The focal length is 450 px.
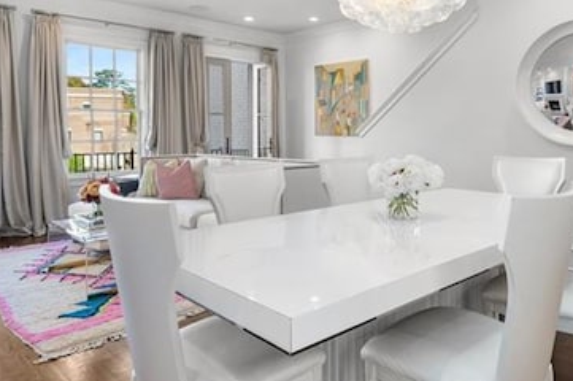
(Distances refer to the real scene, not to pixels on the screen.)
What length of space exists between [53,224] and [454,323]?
3742mm

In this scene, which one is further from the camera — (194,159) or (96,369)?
(194,159)

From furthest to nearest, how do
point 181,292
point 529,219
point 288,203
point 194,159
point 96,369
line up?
point 194,159
point 288,203
point 96,369
point 181,292
point 529,219

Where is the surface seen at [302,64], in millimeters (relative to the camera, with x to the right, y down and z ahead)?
(274, -2049, 7148)

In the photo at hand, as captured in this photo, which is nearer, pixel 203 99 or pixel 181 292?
pixel 181 292

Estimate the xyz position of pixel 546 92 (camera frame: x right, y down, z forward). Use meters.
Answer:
(2.14, -0.80, 3.44)

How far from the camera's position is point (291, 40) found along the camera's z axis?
24.0 feet

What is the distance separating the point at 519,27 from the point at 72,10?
16.4 feet

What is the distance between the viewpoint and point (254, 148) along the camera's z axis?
7576 mm

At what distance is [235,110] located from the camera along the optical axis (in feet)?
23.9

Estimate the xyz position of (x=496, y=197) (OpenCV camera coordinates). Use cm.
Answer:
(122, 4, 253)

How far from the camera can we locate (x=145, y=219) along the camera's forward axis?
3.96ft

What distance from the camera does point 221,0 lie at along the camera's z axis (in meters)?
5.63

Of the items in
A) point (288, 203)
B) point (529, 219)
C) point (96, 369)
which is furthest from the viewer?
point (288, 203)

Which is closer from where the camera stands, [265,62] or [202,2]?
[202,2]

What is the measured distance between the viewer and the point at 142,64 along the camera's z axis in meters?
6.18

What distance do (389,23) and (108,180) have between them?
3.36 metres

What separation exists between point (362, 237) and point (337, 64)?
5187mm

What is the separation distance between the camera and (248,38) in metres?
7.05

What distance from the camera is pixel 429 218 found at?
204 centimetres

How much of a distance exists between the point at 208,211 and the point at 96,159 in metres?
2.61

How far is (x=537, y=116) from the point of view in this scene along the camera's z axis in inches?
138

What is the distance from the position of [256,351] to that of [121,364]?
4.23 ft
